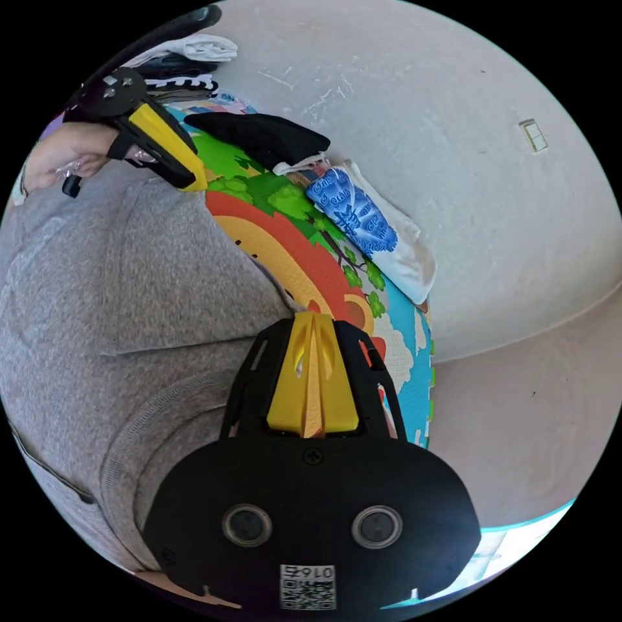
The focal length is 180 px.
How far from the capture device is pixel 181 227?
0.173m

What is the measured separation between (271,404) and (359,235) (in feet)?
1.352

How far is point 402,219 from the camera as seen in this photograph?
0.594m

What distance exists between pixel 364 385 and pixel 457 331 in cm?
142.5

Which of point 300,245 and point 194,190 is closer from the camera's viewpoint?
point 194,190

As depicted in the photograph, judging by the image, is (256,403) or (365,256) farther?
(365,256)

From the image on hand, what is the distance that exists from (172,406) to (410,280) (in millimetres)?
527

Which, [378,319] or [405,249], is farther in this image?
[405,249]

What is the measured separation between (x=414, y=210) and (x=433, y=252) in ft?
0.780

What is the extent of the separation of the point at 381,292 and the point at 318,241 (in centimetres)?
19.4

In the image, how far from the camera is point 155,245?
149mm

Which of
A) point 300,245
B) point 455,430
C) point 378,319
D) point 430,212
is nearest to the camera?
point 300,245

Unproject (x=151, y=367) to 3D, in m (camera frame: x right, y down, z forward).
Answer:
(-0.149, 0.048, 0.125)

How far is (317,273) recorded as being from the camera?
0.300 meters

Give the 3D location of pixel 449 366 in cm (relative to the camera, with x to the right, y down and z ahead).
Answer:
(121.3, 44.8, 129.8)

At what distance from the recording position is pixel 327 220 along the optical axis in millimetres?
395

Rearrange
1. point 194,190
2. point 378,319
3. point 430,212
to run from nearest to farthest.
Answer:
point 194,190, point 378,319, point 430,212

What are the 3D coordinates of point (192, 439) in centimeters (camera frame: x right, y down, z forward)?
(-10.9, 11.3, 12.0)

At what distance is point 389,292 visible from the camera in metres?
0.441

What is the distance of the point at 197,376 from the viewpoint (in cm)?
14.7

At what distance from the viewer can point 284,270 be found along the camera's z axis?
0.260 meters

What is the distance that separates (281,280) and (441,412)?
1650 mm

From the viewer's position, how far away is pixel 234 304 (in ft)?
0.630
